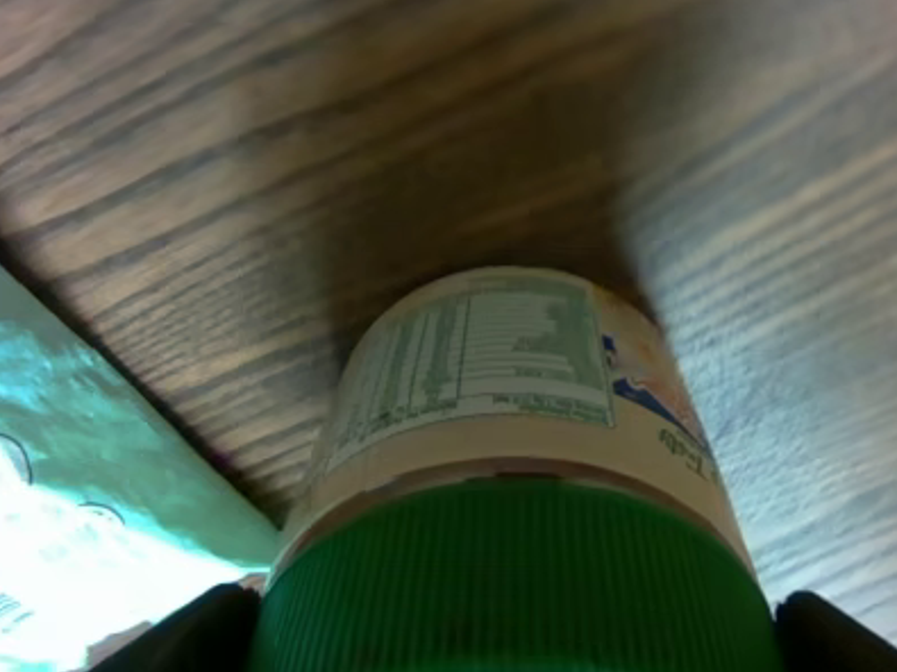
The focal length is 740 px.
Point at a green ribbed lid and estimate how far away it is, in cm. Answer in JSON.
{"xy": [516, 623], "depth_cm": 6.6}
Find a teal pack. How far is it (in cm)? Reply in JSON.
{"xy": [26, 518], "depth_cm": 13.5}
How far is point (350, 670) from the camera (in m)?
0.064
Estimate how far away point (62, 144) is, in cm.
12.1
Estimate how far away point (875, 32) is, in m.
0.115
